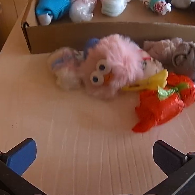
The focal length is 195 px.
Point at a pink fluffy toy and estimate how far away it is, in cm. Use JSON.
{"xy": [112, 67], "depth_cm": 18.4}
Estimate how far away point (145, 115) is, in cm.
17.9
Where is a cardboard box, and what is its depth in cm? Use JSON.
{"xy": [131, 29], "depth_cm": 22.7}
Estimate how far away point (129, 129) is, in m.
0.187
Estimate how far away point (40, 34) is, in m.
0.225
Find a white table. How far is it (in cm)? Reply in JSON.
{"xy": [71, 129], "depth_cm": 18.6}
